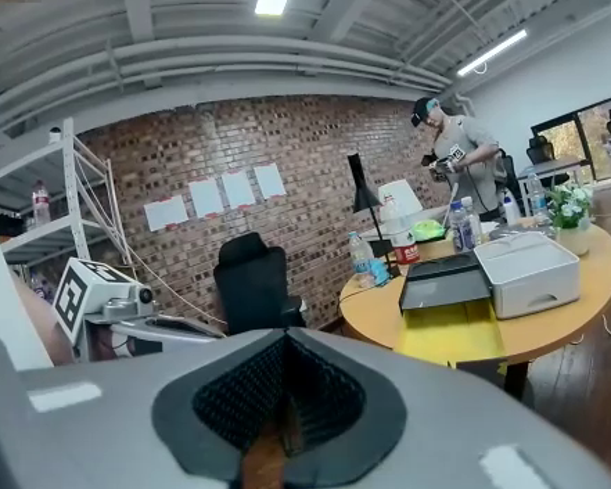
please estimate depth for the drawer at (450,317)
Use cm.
43.4 centimetres
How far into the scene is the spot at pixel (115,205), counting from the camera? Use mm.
1159 millimetres
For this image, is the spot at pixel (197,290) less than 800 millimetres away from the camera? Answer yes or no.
no
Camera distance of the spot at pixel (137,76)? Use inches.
41.9 inches
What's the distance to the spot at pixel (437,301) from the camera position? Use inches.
16.9 inches
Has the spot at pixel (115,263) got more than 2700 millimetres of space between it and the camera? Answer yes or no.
no
